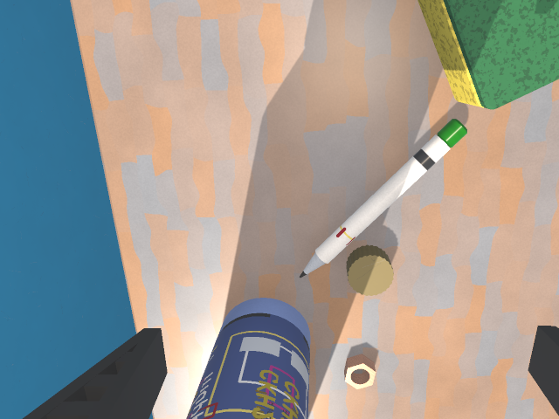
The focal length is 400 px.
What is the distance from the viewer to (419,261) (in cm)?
20.9

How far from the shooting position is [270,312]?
8.33 inches

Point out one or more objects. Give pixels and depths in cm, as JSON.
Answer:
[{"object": "cap", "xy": [369, 271], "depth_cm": 20.0}, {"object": "nut", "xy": [362, 377], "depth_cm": 23.3}, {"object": "pen", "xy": [388, 194], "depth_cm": 18.9}]

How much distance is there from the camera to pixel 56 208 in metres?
0.654

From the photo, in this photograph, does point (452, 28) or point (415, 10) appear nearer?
point (452, 28)

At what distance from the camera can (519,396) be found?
0.761ft

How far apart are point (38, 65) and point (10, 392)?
45.8 centimetres

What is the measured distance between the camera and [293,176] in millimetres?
201

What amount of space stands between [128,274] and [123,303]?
0.692m

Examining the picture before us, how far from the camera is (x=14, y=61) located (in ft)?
1.881

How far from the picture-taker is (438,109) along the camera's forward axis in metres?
0.184

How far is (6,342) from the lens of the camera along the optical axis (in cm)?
55.0

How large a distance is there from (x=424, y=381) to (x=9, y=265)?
54.7cm

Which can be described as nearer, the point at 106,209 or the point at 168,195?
the point at 168,195

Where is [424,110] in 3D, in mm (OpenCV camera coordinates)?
(68, -46, 184)

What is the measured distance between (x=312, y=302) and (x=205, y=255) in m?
0.064

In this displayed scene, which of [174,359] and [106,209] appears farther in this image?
[106,209]

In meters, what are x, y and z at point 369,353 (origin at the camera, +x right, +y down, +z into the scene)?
(0.052, 0.083, 0.231)
